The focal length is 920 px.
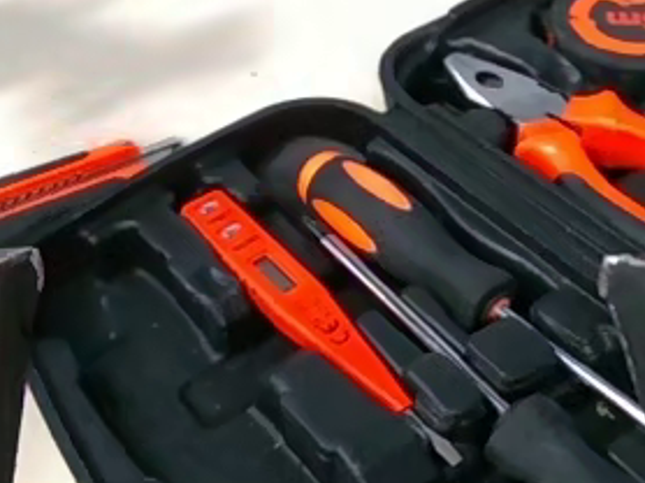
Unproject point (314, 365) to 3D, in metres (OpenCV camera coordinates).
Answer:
(-0.002, 0.033, 0.247)

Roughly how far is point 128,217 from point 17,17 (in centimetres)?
19.1

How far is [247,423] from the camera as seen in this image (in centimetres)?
24.5

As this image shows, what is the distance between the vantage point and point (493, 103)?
12.27 inches

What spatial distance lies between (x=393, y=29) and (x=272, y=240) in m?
0.15

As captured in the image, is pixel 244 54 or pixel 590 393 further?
pixel 244 54

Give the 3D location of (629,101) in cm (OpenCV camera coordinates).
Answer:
(10.1, -4.7, 31.3)

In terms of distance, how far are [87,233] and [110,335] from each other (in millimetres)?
36

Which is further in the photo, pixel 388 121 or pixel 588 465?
pixel 388 121

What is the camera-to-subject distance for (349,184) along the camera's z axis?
287mm

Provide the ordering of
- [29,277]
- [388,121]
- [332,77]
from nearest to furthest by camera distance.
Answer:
[29,277], [388,121], [332,77]

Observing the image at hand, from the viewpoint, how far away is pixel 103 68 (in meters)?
0.39

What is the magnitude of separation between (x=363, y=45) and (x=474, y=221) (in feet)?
0.45

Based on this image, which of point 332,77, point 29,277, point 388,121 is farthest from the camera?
point 332,77

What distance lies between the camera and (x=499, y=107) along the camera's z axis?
0.31 m

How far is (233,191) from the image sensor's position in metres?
0.30

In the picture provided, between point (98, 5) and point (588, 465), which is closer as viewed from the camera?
point (588, 465)

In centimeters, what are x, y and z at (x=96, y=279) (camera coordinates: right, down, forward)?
(-7.2, 1.2, 28.7)

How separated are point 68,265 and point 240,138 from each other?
0.235ft

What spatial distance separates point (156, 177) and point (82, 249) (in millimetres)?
34

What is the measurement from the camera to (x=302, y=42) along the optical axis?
0.39m

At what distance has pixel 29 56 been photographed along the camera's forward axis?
405 millimetres

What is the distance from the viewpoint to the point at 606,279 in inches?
4.09
